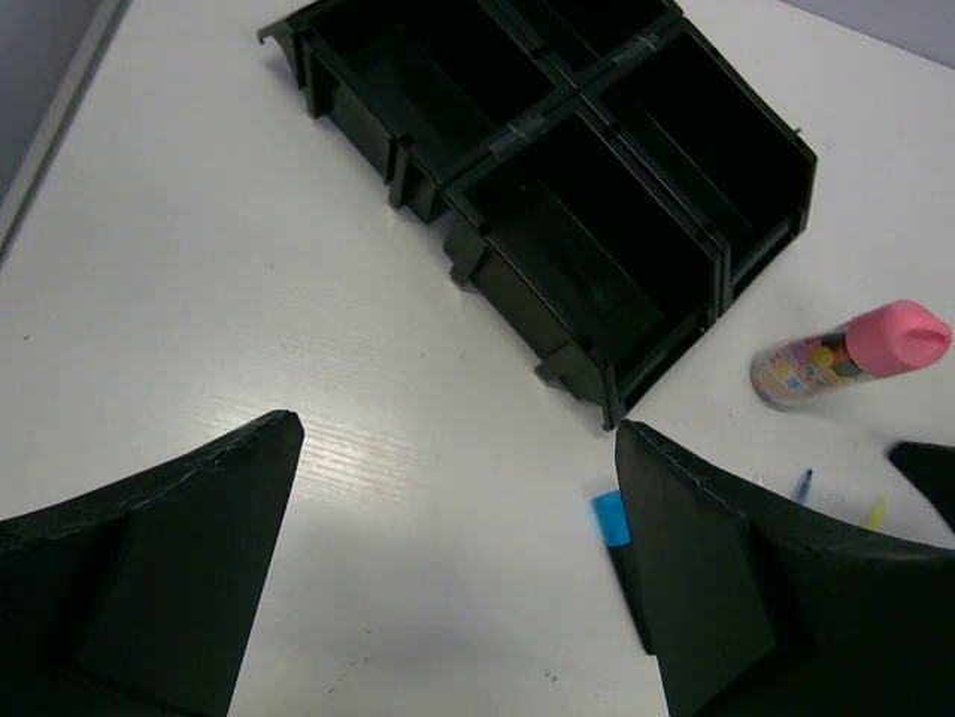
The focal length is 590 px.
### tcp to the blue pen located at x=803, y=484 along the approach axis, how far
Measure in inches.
5.0in or so.

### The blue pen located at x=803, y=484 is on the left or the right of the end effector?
Hmm, right.

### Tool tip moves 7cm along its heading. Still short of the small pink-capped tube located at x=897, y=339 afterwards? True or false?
true

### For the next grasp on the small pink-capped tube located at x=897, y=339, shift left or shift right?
Looks like right.

